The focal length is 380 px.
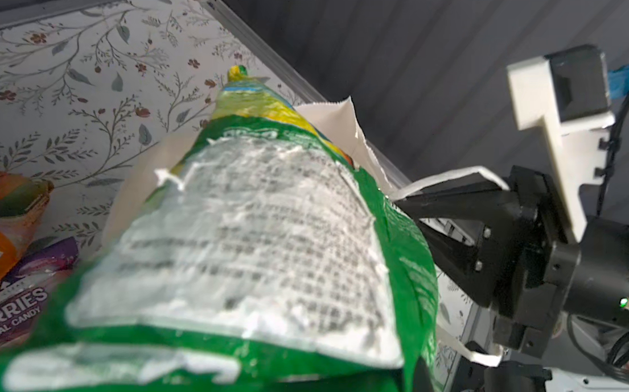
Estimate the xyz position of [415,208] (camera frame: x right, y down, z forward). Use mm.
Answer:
(64, 7, 232)

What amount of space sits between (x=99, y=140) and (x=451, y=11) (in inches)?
19.10

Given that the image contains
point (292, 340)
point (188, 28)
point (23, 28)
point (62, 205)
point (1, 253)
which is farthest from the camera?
point (188, 28)

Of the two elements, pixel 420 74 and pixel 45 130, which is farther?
pixel 420 74

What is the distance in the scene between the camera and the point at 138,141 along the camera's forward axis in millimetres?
545

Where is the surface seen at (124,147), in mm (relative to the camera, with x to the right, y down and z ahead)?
(-222, -58, 534)

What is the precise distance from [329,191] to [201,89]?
0.562 metres

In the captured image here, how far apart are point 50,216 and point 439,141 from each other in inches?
20.79

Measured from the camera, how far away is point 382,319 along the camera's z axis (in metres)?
0.081

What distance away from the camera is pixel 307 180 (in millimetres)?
97

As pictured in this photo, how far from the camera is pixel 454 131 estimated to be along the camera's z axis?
620 millimetres

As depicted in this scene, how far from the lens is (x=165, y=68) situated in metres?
0.611

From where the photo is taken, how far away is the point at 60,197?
485mm

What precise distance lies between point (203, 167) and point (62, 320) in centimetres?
3.8

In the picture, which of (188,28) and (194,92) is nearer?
(194,92)

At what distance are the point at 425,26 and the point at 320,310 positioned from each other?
1.874 ft

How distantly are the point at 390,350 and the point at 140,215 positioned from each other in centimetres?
5.8

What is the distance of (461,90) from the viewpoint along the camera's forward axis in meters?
0.571

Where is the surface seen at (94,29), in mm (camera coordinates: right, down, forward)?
(-293, -220, 599)

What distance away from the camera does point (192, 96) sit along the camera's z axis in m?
0.603

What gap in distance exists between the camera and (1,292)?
15.86 inches

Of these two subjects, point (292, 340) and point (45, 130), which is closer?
point (292, 340)

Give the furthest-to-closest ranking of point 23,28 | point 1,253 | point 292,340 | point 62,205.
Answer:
point 23,28 → point 62,205 → point 1,253 → point 292,340
